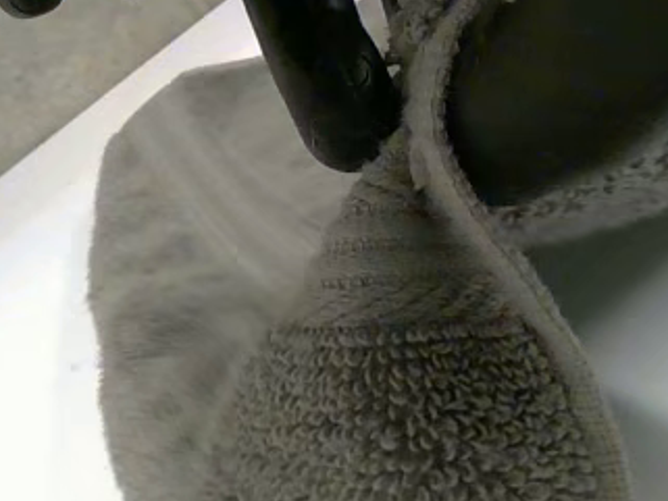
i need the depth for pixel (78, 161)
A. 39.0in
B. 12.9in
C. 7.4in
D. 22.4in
D
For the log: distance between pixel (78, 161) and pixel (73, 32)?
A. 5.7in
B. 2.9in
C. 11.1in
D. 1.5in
A
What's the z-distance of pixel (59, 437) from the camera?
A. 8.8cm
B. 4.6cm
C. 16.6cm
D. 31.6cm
D
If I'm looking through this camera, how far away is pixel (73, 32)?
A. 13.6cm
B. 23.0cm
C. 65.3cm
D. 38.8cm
C
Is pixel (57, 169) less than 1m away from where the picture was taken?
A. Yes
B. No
A
